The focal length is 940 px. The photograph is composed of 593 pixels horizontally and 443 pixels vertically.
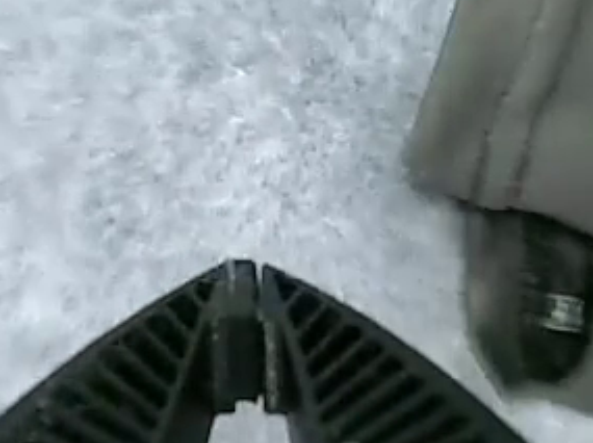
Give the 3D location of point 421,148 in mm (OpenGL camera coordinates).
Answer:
(21, 12, -161)

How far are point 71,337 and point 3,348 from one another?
0.043 ft

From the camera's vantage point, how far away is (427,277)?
0.563ft

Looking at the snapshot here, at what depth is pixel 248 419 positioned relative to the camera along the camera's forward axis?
18.4 cm

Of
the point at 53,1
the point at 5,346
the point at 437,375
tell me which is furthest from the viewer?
the point at 5,346

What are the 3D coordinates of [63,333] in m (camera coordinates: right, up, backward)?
(-0.043, -0.021, -0.178)

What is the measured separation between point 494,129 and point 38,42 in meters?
0.078

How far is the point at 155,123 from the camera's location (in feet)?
0.525

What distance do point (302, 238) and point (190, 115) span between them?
3.0 cm

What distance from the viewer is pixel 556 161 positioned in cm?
16.2

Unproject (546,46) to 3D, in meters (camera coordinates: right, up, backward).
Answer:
(0.041, 0.029, -0.153)

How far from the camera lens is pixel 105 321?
17.7cm

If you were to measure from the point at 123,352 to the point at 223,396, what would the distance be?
0.056 feet

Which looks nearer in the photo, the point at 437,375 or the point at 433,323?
the point at 437,375

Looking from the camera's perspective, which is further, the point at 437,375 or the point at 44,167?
the point at 44,167

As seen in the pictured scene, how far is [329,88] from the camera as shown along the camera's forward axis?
15.7 centimetres

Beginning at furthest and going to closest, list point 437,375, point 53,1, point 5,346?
point 5,346, point 53,1, point 437,375

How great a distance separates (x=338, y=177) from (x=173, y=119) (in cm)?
3.0

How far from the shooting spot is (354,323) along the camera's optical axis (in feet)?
0.370

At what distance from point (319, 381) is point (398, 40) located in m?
0.069

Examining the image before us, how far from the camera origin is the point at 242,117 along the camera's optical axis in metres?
0.159

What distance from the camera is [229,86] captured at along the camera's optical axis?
0.157 metres
